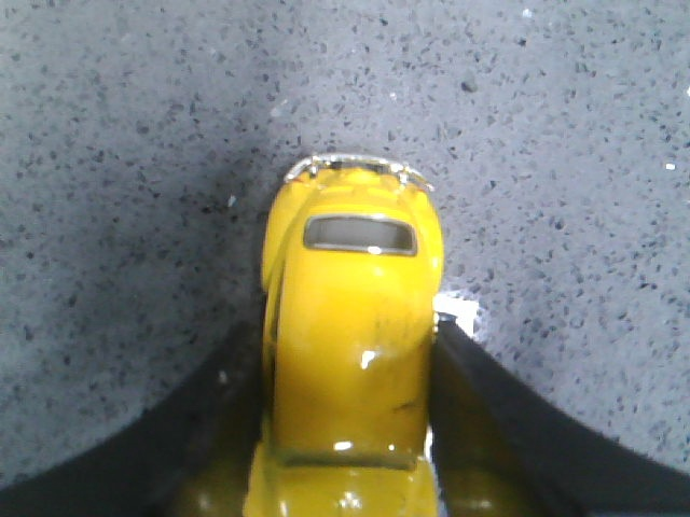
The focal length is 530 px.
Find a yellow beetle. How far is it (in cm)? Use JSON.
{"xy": [353, 263], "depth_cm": 11.1}
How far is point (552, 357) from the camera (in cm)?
14.9
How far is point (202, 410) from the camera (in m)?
0.08
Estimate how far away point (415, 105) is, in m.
0.15
